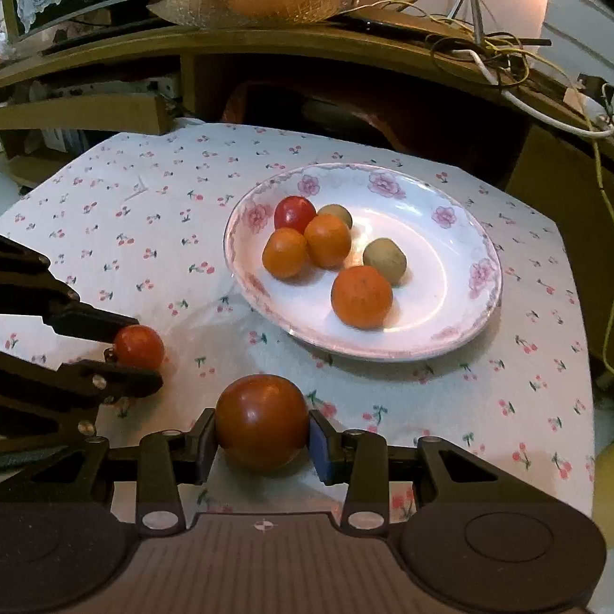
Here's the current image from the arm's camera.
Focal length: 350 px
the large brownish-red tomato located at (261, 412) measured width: 37 millimeters
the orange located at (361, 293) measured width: 35 millimeters
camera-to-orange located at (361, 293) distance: 184 millimeters
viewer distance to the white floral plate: 208 millimeters
